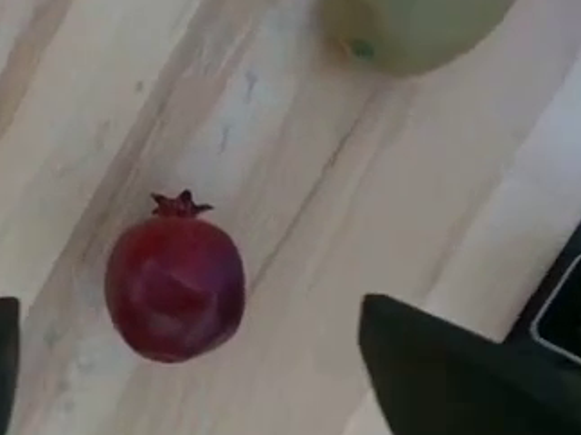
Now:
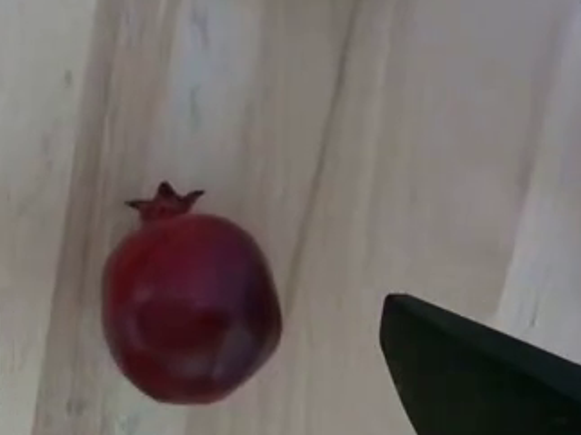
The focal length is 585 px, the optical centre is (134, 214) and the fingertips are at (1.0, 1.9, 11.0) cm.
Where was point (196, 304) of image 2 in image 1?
[186, 286]
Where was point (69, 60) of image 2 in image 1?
[144, 73]
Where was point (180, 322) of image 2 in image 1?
[170, 296]
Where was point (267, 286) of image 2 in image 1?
[239, 288]
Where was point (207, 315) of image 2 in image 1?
[192, 296]
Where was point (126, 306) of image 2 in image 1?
[134, 272]
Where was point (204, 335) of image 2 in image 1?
[185, 310]
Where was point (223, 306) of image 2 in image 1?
[205, 293]
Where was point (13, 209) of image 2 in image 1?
[57, 170]
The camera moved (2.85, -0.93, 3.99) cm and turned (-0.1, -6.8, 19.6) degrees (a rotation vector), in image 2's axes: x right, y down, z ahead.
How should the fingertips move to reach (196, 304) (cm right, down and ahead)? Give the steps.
In image 1: (186, 286)
Lens distortion: small
Corrected for the turn = (186, 286) rotated by (0.1, 6.8, -19.6) degrees = (277, 252)
Disparity in x = 277 - 196 = 81 px
Pixels from centre = 277 - 134 = 143 px
Depth = (focal length * move right - pixels from centre * move ahead) / disparity = (585 * 2.85 - 143 * 3.99) / 81 = (1667.25 - 570.57) / 81 = 1096.68 / 81 = 13.5 cm
Right of the camera = (x - centre x) * depth / focal length = (196 - 134) * 13.5 / 585 = 1.4 cm
Down from the camera = (y - centre y) * depth / focal length = (304 - 214) * 13.5 / 585 = 2.1 cm
Offset = (right, down, depth) - fingertips = (1.4, 2.1, 13.5) - (1.0, 1.9, 11.0) = (0.4, 0.2, 2.5) cm
Would closing now pinch that exact spot? no
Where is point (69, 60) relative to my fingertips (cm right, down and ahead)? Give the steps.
In image 1: (144, 73)
Lens distortion: small
Corrected for the turn = (144, 73) rotated by (0.1, 6.8, -19.6) degrees = (164, 64)
Disparity in x = 164 - 69 = 95 px
Pixels from centre = 164 - 134 = 30 px
Depth = (focal length * move right - pixels from centre * move ahead) / disparity = (585 * 2.85 - 30 * 3.99) / 95 = (1667.25 - 119.7) / 95 = 1547.55 / 95 = 16.3 cm
Right of the camera = (x - centre x) * depth / focal length = (69 - 134) * 16.3 / 585 = -1.8 cm
Down from the camera = (y - centre y) * depth / focal length = (60 - 214) * 16.3 / 585 = -4.3 cm
Offset = (right, down, depth) - fingertips = (-1.8, -4.3, 16.3) - (1.0, 1.9, 11.0) = (-2.8, -6.2, 5.3) cm
Would closing now pinch that exact spot? no
